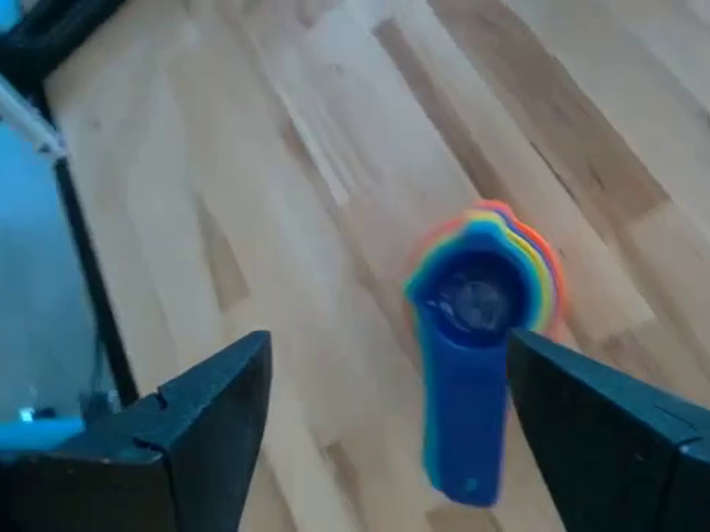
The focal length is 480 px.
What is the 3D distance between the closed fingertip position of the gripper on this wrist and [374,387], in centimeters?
22.4

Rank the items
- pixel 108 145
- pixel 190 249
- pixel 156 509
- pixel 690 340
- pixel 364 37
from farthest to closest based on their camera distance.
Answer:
pixel 108 145
pixel 190 249
pixel 364 37
pixel 690 340
pixel 156 509

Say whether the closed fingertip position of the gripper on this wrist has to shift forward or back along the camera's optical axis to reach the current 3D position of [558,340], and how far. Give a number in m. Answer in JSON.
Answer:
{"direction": "forward", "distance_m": 0.178}

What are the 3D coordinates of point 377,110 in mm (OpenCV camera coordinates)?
(17, -117, 360)

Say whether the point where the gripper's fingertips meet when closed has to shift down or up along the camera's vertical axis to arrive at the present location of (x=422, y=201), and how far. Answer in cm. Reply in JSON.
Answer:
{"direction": "up", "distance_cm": 6.4}

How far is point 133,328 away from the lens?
413 millimetres

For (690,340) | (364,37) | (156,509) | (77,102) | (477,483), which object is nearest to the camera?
(156,509)

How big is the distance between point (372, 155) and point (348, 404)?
7.03 inches

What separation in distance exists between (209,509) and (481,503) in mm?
202

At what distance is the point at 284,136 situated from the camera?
0.387m

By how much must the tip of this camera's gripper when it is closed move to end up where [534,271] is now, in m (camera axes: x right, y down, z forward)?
(0.078, -0.016, 0.127)

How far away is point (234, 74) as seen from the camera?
420mm

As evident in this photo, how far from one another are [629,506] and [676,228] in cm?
25.8

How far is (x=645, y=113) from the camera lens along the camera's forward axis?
291 millimetres

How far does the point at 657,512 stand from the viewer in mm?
63

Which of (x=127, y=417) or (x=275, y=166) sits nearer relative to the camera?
(x=127, y=417)

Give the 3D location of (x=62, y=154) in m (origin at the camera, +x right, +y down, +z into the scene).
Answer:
(-0.302, -0.115, 0.490)

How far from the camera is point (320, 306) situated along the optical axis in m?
0.350

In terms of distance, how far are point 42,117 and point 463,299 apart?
51.1 centimetres

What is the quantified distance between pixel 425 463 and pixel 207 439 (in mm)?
213

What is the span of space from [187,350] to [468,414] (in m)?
0.243

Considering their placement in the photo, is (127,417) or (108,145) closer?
(127,417)

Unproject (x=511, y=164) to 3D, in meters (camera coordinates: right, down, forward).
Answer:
(0.102, -0.066, 0.316)

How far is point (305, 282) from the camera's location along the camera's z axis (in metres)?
0.358

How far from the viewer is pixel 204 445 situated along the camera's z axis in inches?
2.65

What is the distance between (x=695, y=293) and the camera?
0.871 feet

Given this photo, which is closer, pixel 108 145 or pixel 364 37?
pixel 364 37
